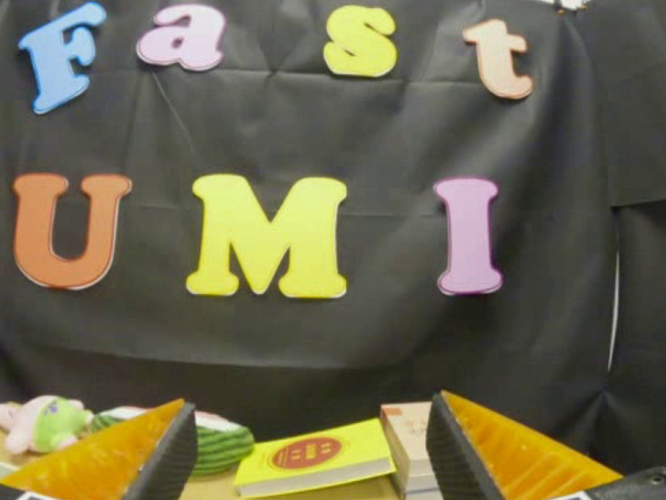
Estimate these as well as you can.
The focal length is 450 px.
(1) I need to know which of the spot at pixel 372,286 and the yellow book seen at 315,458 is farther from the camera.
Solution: The spot at pixel 372,286
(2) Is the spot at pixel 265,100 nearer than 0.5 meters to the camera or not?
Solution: No
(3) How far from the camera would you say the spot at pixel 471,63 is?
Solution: ~1.144 meters
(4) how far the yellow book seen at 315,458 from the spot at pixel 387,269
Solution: ~0.528 meters
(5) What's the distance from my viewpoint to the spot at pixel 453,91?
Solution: ~1.123 meters
